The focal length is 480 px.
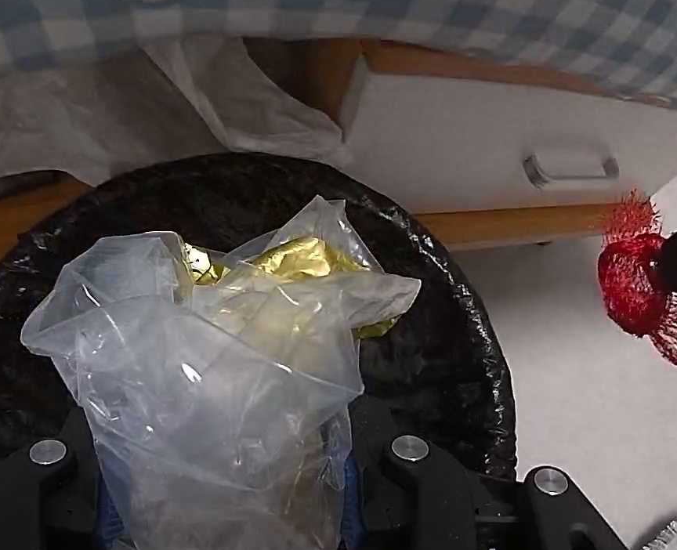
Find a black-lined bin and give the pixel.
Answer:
(450, 360)

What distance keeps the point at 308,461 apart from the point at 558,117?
278 millimetres

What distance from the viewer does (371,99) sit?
9.22 inches

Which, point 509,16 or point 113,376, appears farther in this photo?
point 509,16

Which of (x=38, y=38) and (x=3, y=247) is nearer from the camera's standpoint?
(x=38, y=38)

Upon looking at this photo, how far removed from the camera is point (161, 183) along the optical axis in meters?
0.232

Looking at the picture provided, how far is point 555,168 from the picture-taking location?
1.109 ft

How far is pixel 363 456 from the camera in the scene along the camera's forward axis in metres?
0.085

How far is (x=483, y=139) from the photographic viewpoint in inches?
11.50

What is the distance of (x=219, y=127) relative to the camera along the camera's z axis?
0.812 ft

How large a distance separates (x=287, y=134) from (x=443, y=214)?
6.81 inches

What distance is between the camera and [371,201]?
0.254 meters

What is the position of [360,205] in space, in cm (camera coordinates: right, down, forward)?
(1.2, -3.6, 25.4)

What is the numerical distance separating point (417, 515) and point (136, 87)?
10.68 inches

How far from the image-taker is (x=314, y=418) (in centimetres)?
9.4

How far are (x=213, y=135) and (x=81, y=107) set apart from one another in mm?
80

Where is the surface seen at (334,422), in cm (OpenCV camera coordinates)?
(0.0, 3.1, 9.9)

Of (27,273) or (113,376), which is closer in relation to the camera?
(113,376)
